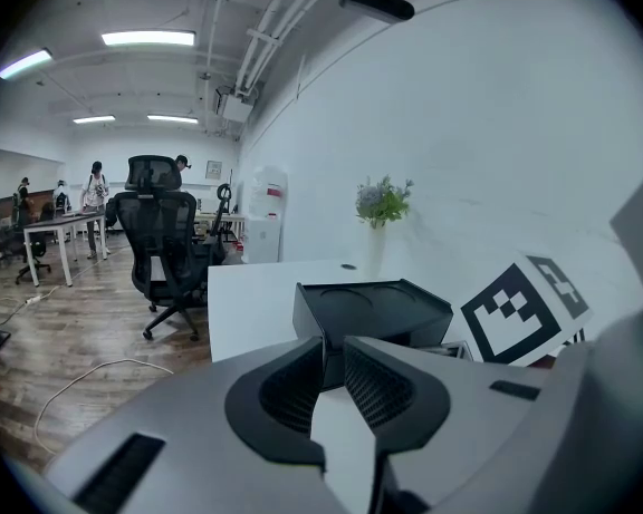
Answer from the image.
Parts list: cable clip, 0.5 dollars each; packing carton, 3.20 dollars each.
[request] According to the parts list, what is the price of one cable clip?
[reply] 0.5 dollars
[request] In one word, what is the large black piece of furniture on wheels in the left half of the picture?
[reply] Chair
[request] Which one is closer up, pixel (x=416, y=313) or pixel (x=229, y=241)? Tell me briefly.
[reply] It looks like pixel (x=416, y=313) is nearer.
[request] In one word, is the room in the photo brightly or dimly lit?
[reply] Brightly
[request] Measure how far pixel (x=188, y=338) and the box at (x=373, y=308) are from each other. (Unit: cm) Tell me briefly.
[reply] About 141.1 cm apart.
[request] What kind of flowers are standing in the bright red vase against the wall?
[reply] The vase against the wall is white, not red.
